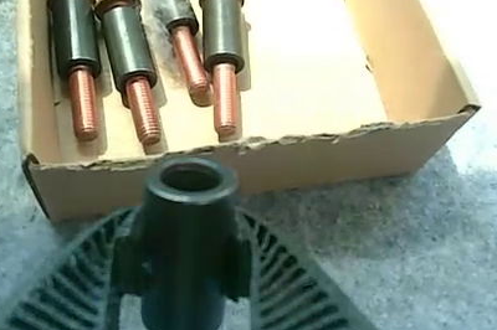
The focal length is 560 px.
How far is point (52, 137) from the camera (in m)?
0.21
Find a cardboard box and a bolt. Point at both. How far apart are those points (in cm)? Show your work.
Cardboard box: pixel (354, 94), depth ≈ 25.2 cm
Bolt: pixel (70, 4), depth ≈ 23.8 cm
Gap across the image ≈ 13.0 cm
Depth gap = 25.2 − 23.8 = 1.4 cm
Straight-line distance = √(gap across the image² + depth gap²) = √(13.0² + 1.4²) = 13.1 cm
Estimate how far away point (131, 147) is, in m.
0.23
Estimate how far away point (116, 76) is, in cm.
22.8
